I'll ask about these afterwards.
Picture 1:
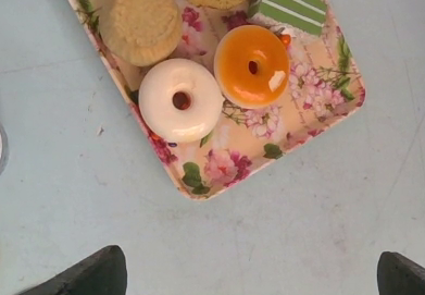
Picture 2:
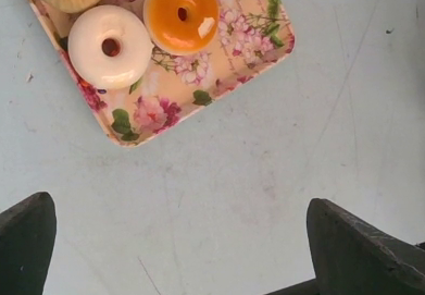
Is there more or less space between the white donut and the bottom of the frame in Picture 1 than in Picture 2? less
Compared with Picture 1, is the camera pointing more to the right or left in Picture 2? right
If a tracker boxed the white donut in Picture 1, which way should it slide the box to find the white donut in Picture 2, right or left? left
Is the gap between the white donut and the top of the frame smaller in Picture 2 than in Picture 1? yes
